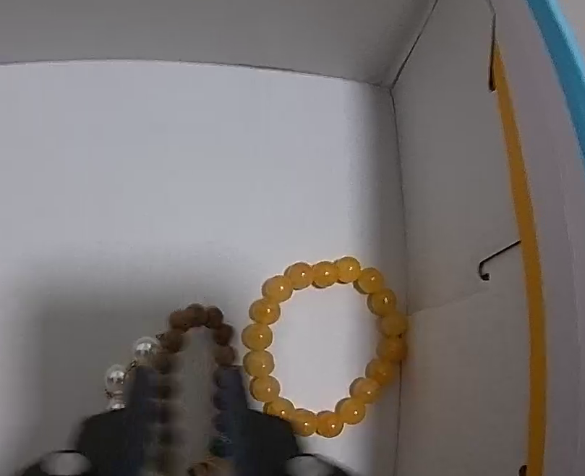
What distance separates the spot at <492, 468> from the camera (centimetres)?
9.9 cm
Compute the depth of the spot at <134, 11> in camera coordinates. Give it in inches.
6.6 in
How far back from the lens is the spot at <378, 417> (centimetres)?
16.3 cm
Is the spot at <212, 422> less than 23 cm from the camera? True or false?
true
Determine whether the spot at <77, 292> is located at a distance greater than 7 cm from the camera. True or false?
true
